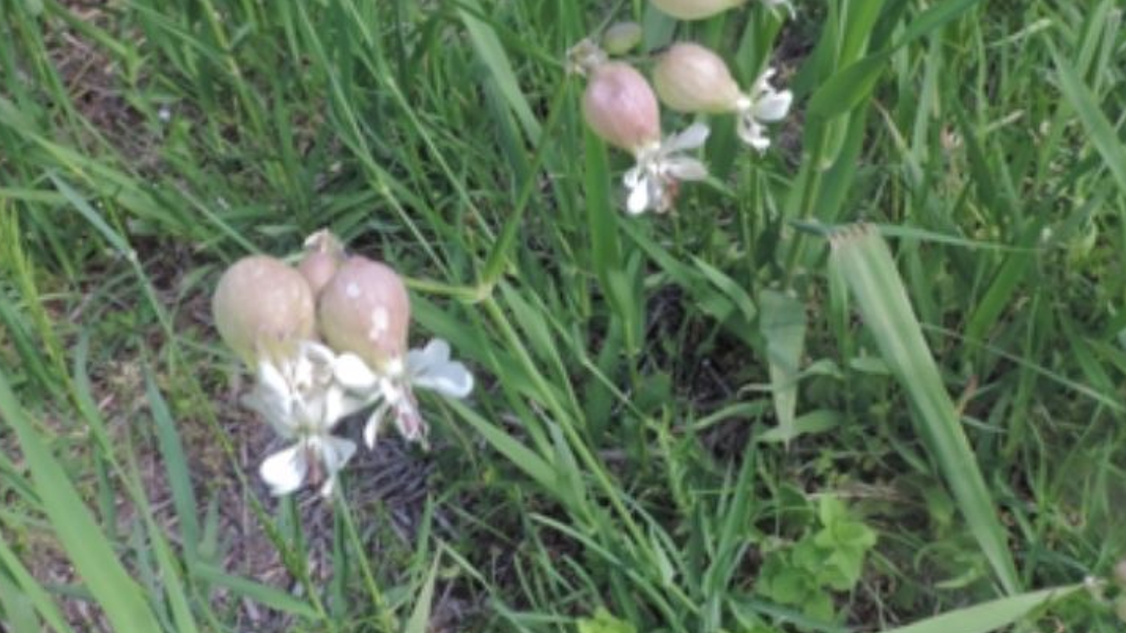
Input: width of the white flower seen at (304, 419)? (Unit: cm) Reply in plain English.
Output: The white flower seen at (304, 419) is approximately 1.9 cm in width.
Input: What distance is there between the white flower seen at (304, 419) and the flower cluster seen at (681, 73)? (Unit: cm) Reply in plain English.
Output: A string stretched from the white flower seen at (304, 419) to the flower cluster seen at (681, 73) would measure 7.3 cm.
Input: For a two-finger grasp, how wide is the bladder campion flower seen at (381, 348)? (Unit: cm) Reply in plain English.
Output: In reality, the bladder campion flower seen at (381, 348) is 1.5 cm wide.
Input: How long do you think the bladder campion flower seen at (381, 348) is? (Unit: cm) Reply in plain English.
Output: The length of the bladder campion flower seen at (381, 348) is about 2.6 cm.
